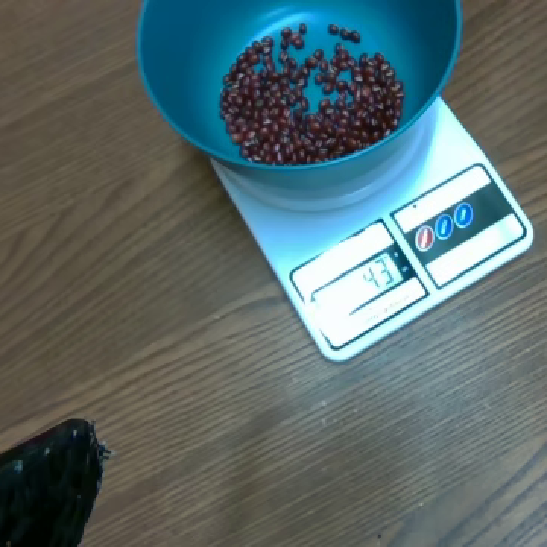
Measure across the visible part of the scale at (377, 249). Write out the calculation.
True size ~ 15.2 cm
Edge pixels: (272, 266), (478, 146)
Size in the image = sqrt((478 - 272)**2 + (266 - 146)**2) = 238 px
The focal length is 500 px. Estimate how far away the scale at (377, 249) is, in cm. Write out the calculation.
Depth = focal length * true size / size in the image = 500 * 15.2 / 238 = 31.9 cm
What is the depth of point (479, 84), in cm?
35.3
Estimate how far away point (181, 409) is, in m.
0.308
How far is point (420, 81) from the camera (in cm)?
29.2
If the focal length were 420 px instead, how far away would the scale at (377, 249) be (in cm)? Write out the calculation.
Depth = focal length * true size / size in the image = 420 * 15.2 / 238 = 26.8 cm
